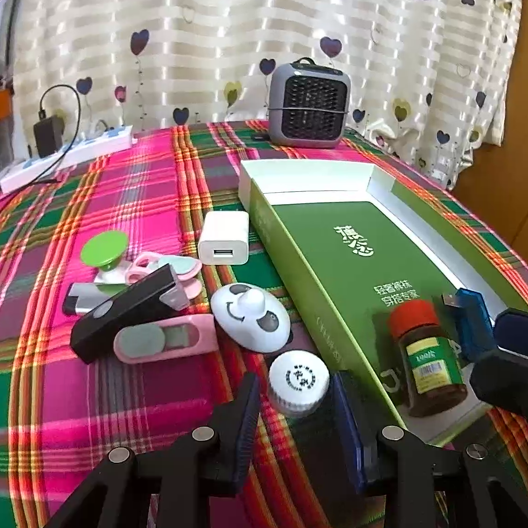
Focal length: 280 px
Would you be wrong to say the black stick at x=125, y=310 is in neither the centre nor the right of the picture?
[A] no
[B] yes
[A]
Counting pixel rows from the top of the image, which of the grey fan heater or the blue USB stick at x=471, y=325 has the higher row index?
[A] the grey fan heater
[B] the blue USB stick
[B]
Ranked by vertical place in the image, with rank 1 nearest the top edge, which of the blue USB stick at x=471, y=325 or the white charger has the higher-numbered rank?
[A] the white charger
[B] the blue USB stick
[B]
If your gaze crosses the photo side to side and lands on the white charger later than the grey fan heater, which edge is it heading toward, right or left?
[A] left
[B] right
[A]
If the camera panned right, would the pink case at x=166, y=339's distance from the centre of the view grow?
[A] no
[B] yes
[B]
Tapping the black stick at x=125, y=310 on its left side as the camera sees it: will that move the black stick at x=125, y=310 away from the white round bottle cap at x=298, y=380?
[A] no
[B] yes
[A]
